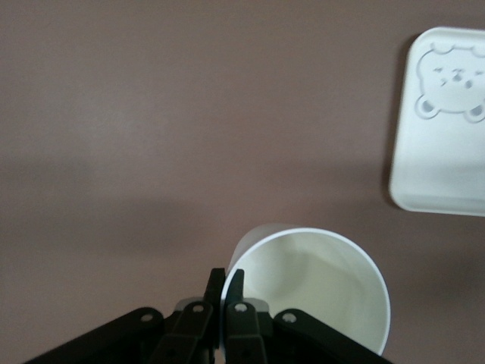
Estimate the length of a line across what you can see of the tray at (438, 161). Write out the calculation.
Real size: about 22.5 cm
Opposite edges: (437, 28), (437, 212)
Apparent size = 212 - 28 = 184 px
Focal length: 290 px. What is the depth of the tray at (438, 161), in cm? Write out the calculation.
Depth = focal length * real size / apparent size = 290 * 22.5 / 184 = 35.5 cm
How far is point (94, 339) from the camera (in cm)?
10.0
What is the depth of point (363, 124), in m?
0.369
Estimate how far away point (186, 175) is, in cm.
37.6
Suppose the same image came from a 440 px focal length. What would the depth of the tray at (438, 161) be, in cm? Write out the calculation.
Depth = focal length * real size / apparent size = 440 * 22.5 / 184 = 53.8 cm
